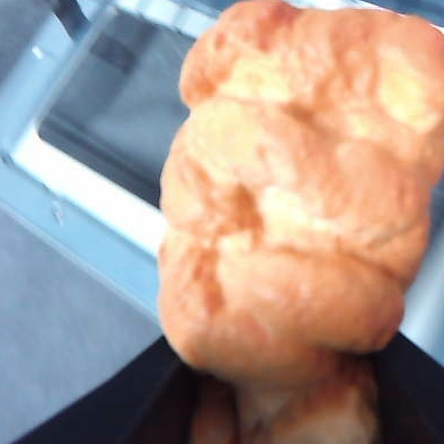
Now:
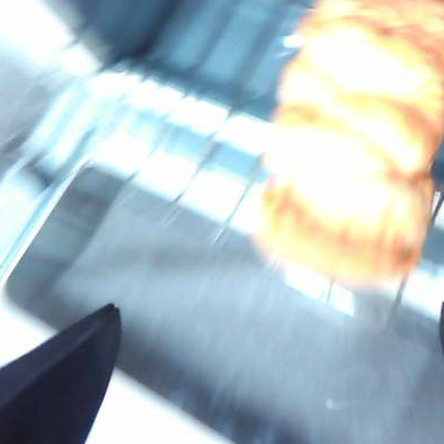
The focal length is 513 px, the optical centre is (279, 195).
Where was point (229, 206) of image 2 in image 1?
hidden
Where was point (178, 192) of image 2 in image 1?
hidden
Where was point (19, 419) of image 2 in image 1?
on the gripper
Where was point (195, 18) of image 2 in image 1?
out of view
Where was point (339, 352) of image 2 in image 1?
hidden
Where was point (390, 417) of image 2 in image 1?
hidden
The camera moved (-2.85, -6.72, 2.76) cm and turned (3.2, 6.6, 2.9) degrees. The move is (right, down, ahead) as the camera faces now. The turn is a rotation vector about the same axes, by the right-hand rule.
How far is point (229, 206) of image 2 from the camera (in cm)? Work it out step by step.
Match in image 1: hidden, so can't triangulate
Depth by eye: about 28.3 cm
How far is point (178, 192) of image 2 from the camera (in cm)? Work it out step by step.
Match in image 1: hidden, so can't triangulate
Depth by eye: about 29.1 cm
